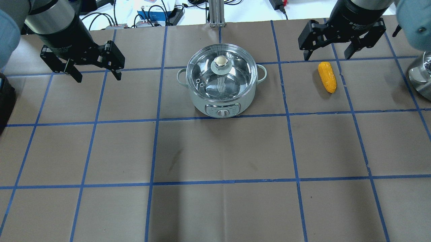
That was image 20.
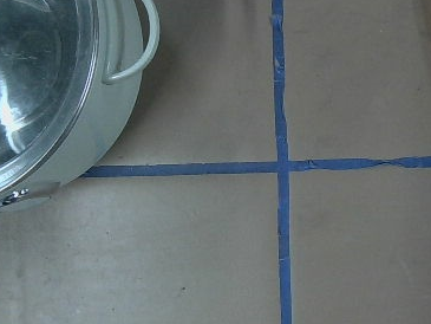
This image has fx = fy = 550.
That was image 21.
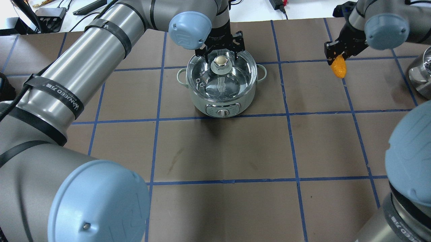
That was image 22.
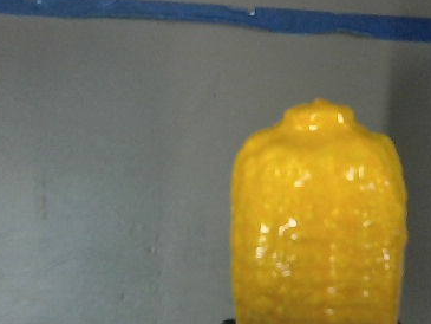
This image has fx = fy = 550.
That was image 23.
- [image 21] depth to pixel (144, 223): 506 mm
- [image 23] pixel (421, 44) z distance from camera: 221 mm
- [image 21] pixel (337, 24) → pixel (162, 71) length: 161 mm
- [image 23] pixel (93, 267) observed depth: 252 mm
